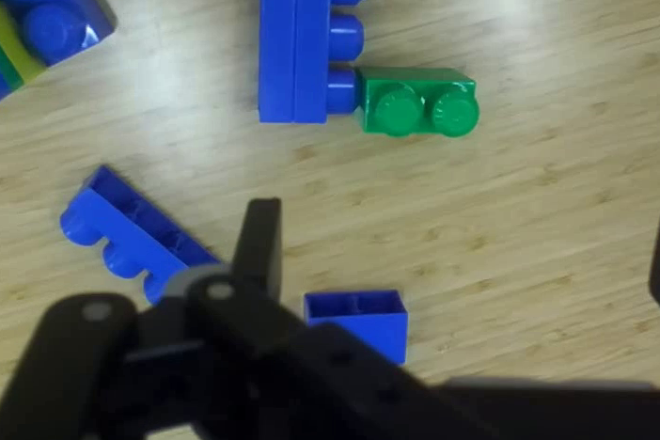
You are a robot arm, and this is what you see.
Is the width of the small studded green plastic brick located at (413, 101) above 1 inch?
yes

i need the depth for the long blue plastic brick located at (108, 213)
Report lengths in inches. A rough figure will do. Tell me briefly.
15 inches or so.

